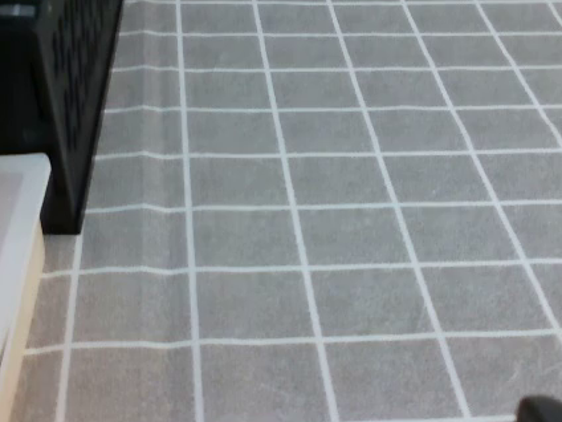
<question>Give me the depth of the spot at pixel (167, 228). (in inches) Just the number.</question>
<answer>13.8</answer>
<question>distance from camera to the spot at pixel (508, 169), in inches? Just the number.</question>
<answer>15.9</answer>
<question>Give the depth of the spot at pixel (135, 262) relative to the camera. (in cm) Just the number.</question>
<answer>33.3</answer>
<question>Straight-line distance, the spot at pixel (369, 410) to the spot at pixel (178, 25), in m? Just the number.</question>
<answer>0.278</answer>
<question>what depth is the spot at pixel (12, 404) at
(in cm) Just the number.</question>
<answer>27.5</answer>
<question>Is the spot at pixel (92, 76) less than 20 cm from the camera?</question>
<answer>Nope.</answer>
